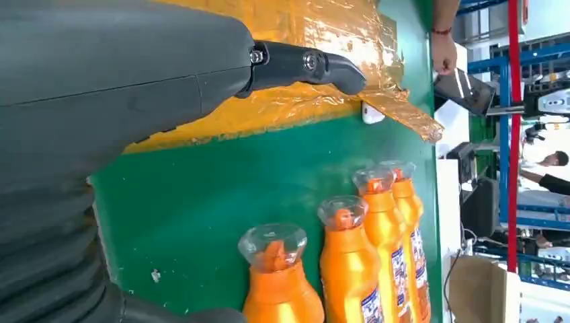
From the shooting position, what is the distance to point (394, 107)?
0.411 meters

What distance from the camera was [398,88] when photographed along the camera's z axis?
558 millimetres

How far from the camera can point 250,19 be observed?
0.279 metres

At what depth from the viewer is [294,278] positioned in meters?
0.262

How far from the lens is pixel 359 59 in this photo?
1.409 ft

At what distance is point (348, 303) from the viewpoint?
332mm

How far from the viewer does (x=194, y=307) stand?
0.236 meters

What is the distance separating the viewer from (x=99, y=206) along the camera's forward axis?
0.604ft
